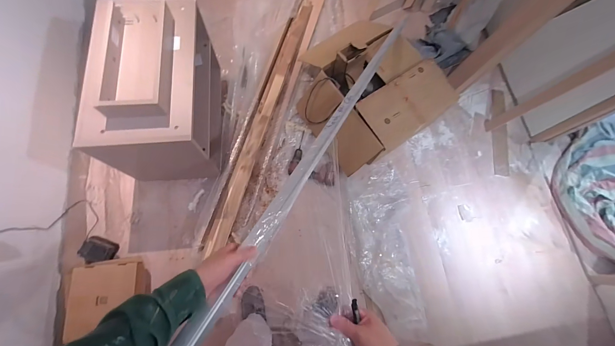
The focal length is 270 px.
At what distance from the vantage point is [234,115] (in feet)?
4.510

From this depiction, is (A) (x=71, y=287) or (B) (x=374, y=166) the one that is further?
(B) (x=374, y=166)

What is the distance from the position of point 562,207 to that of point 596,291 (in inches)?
15.32

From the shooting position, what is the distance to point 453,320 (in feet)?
3.988

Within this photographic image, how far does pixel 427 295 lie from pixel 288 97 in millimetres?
1168

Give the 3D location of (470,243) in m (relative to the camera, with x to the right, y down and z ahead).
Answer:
(0.798, 0.345, 1.335)

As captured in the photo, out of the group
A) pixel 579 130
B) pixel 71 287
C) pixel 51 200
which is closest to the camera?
pixel 71 287

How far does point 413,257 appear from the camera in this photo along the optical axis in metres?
1.283

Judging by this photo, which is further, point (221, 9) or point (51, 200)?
point (221, 9)

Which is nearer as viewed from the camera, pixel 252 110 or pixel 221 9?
pixel 252 110

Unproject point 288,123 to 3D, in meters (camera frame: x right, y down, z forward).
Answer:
(-0.101, -0.259, 1.431)

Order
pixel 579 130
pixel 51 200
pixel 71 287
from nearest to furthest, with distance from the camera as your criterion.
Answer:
pixel 71 287, pixel 51 200, pixel 579 130

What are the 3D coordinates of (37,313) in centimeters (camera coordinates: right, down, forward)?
(-103.2, 53.5, 104.5)

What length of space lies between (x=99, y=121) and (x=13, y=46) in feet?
2.187

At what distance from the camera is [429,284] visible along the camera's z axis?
1.252m

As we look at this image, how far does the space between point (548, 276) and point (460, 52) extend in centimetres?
117.6

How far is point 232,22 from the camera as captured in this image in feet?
4.979

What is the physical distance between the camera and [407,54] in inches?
51.92

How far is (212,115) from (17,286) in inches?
36.74

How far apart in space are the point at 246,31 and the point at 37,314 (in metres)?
1.556

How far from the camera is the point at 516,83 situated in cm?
148.9

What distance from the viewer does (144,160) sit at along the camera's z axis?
1.315 m

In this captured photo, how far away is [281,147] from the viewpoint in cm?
140.5
